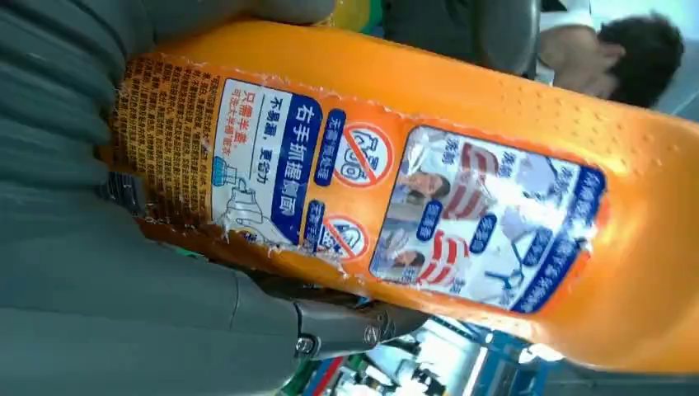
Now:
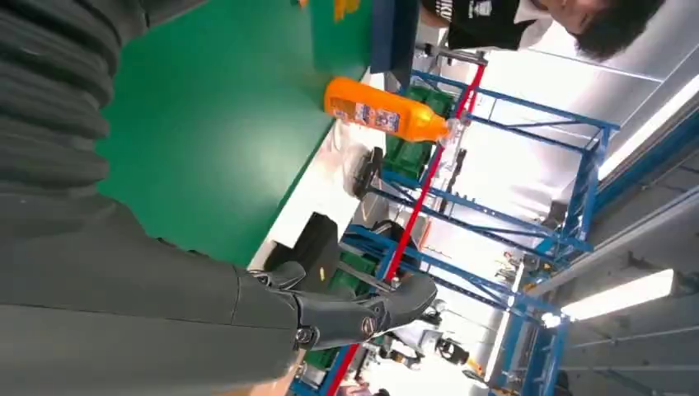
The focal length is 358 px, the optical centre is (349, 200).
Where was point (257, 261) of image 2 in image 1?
hidden
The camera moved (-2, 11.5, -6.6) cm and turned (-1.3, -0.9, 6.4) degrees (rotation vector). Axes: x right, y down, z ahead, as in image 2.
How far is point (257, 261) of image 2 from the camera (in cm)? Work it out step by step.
Same point in image 1: hidden, so can't triangulate
Estimated depth ≈ 77.7 cm
